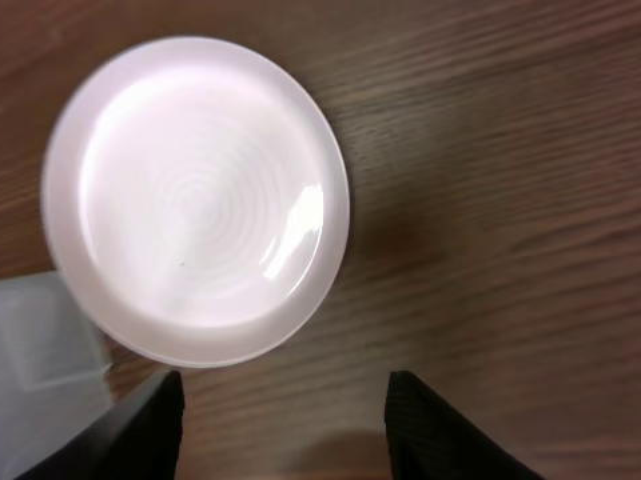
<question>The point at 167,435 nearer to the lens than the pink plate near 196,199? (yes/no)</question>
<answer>Yes</answer>
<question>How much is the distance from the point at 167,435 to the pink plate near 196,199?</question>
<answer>Approximately 18.9 cm</answer>
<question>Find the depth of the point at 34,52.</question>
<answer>Approximately 25.9 cm</answer>
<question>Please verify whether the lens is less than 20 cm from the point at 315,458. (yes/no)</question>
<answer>No</answer>
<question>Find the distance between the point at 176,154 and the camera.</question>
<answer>Approximately 25.4 cm</answer>
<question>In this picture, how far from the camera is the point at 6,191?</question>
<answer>Approximately 27.5 cm</answer>
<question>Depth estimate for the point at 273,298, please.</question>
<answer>Approximately 26.0 cm</answer>
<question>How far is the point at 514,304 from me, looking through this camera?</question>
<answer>Approximately 24.4 cm</answer>
